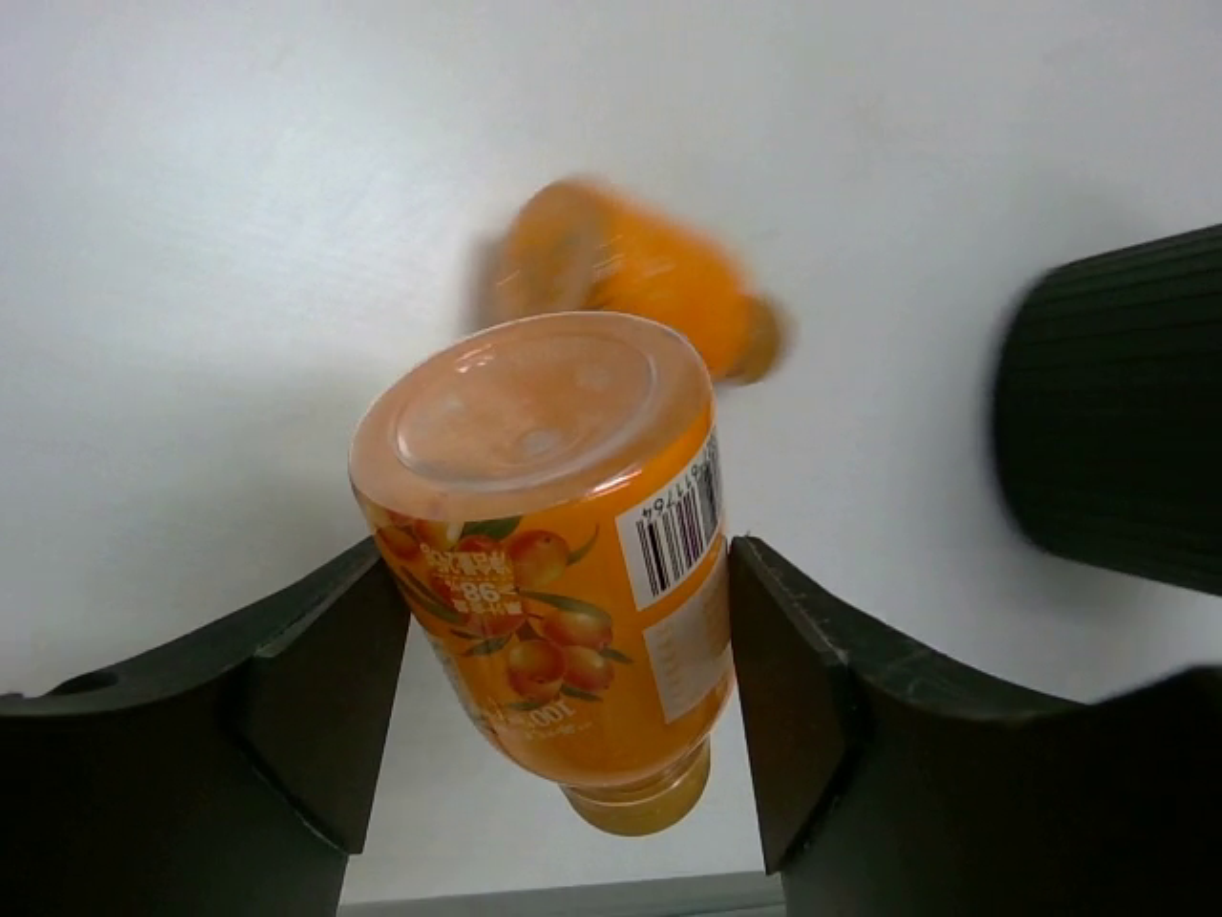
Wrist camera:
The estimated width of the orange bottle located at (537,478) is 5 cm.
